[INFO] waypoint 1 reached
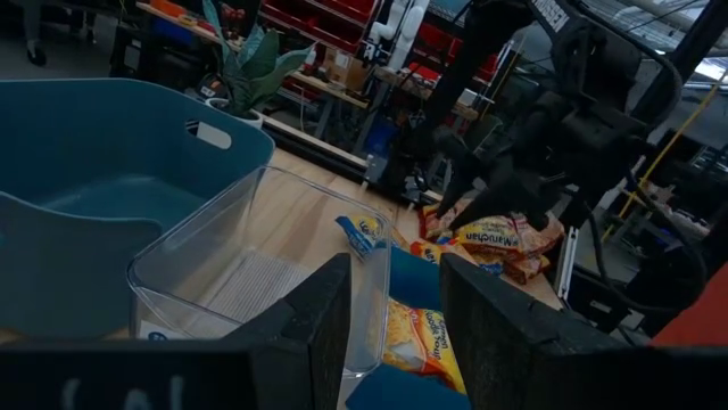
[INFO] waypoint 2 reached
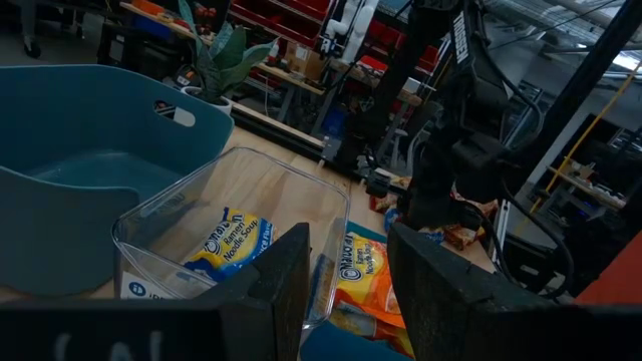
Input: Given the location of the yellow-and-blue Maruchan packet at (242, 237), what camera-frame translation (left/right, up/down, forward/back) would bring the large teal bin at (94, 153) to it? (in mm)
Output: Right: 216 millimetres; down: 95 millimetres; back: 84 millimetres.
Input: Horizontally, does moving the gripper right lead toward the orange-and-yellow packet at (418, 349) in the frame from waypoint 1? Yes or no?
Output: Yes.
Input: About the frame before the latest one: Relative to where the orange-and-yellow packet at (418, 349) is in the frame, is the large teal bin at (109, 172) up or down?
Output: Up.
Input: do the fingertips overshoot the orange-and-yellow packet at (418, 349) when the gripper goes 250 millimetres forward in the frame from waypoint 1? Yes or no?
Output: Yes.
